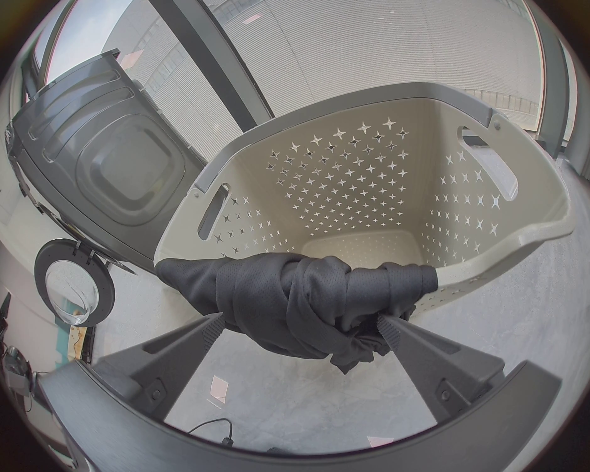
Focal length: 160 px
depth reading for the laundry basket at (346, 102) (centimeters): 19.1
